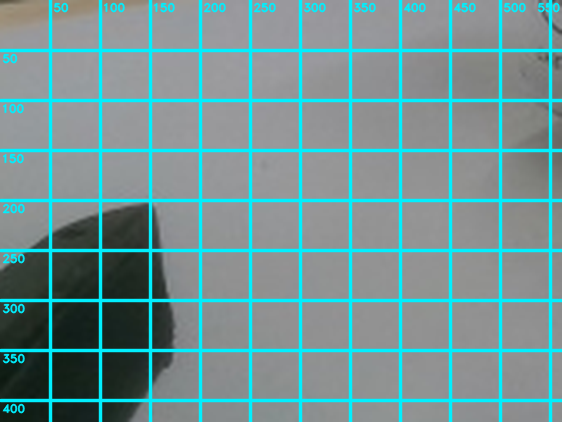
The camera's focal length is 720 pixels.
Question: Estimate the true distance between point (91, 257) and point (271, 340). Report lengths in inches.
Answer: 4.9 in

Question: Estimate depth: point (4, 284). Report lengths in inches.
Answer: 3.0 in

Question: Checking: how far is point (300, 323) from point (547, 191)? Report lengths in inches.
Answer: 4.7 in

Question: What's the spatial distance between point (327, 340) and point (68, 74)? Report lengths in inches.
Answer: 8.2 in

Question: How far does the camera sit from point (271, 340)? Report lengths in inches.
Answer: 8.0 in

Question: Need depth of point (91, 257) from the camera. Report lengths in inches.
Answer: 3.3 in

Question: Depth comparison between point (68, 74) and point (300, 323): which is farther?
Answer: point (68, 74)

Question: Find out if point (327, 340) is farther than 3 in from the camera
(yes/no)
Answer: yes

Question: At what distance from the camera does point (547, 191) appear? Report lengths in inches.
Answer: 10.4 in

